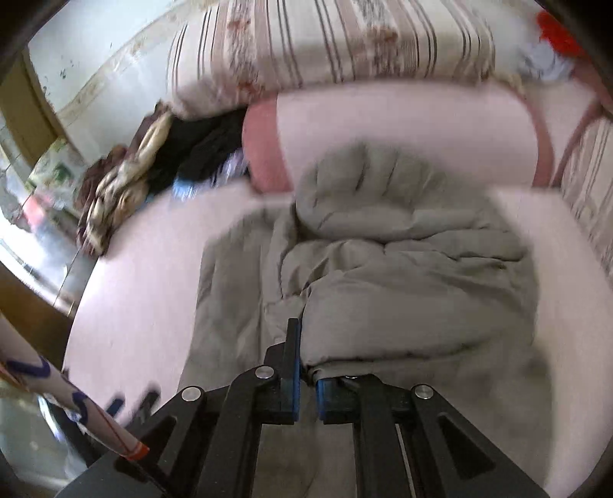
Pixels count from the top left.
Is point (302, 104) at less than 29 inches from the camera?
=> yes
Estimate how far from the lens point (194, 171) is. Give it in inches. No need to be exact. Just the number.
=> 21
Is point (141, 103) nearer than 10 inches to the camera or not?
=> no
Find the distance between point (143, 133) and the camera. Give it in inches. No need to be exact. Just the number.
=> 21
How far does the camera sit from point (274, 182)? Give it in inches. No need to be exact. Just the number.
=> 20
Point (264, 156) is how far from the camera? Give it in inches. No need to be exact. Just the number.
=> 19
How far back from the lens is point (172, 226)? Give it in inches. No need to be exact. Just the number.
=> 20
